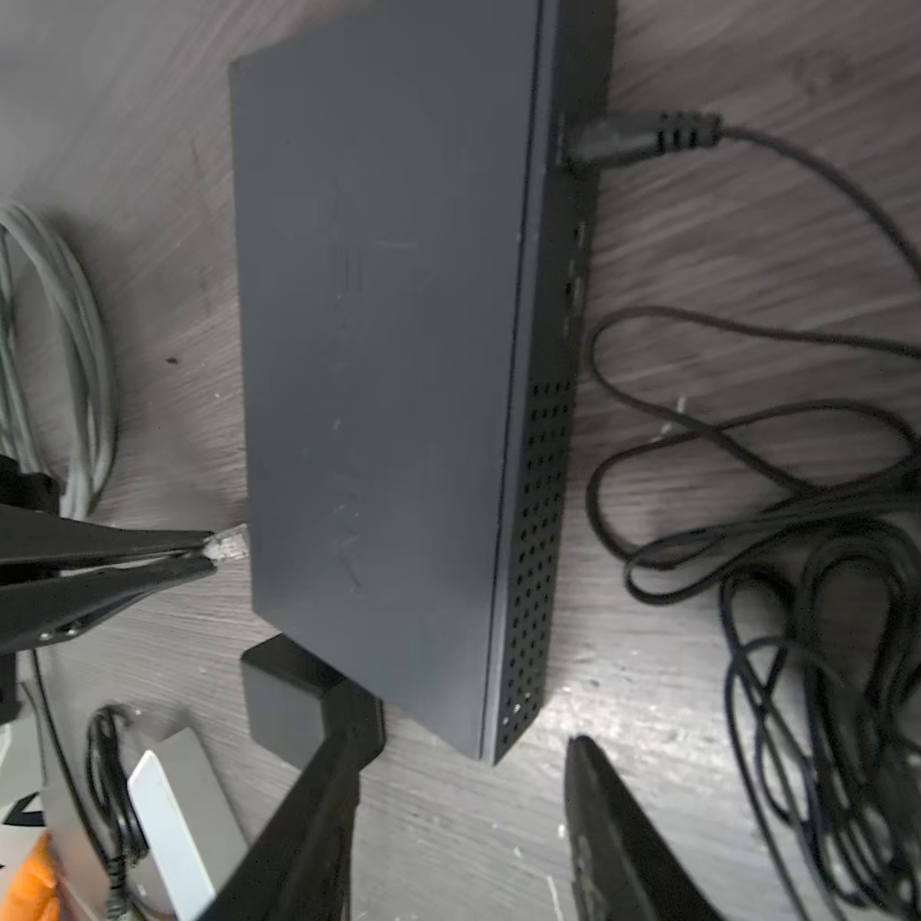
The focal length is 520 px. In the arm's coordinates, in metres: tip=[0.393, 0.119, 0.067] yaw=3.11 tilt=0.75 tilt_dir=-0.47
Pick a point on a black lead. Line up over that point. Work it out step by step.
Black lead: pixel (639, 135)
Where the gripper would land: (579, 647)
Gap right in the picture ≈ 0.017 m
Gap up in the picture ≈ 0.103 m
Picture right, in the arm's axes = (cos(yaw), sin(yaw)) = (cos(3.11), sin(3.11)) = (-1.000, 0.032)
Picture up, in the arm's axes = (-sin(yaw), cos(yaw)) = (-0.032, -1.000)
Move = gap right · picture right + gap up · picture up = 0.017 · (-1.000, 0.032) + 0.103 · (-0.032, -1.000) = (-0.020, -0.102) m
Goal = tip + move = (0.393, 0.119) + (-0.020, -0.102) = (0.373, 0.017) m
Distance to move = √((-0.020)² + (-0.102)²) = 0.104 m
Lined up before moving (within 0.02 m)? 0.104 ≥ 0.02, so no
